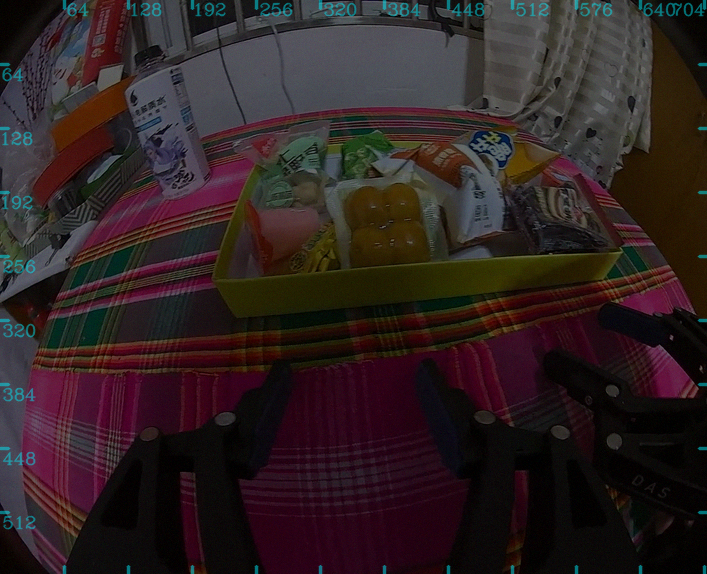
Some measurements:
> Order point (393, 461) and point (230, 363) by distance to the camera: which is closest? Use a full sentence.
Comparing point (393, 461) and point (230, 363), the smaller distance from the camera belongs to point (393, 461).
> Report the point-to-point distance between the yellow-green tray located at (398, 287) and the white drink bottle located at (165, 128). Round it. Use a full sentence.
The yellow-green tray located at (398, 287) and the white drink bottle located at (165, 128) sit about 0.27 meters from each other.
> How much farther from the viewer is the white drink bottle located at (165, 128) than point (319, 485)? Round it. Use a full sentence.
The distance from the camera to the white drink bottle located at (165, 128) exceeds that to point (319, 485) by 0.09 meters.
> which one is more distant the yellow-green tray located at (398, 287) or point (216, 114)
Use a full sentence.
Of the yellow-green tray located at (398, 287) and point (216, 114), the one sitting further away is point (216, 114).
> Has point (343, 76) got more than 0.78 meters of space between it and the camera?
nope
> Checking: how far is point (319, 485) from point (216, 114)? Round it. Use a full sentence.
The direct distance between point (319, 485) and point (216, 114) works out to 0.78 meters.
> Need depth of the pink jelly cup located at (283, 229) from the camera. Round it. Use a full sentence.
The pink jelly cup located at (283, 229) appears at a camera distance of 0.15 meters.
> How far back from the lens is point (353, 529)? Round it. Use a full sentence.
Point (353, 529) is at a depth of 0.08 meters.
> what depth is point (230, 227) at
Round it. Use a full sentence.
The camera's distance to point (230, 227) comes out to 0.15 meters.
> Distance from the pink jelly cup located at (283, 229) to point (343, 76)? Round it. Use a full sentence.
As the crow flies, point (343, 76) to the pink jelly cup located at (283, 229) is 0.62 meters.
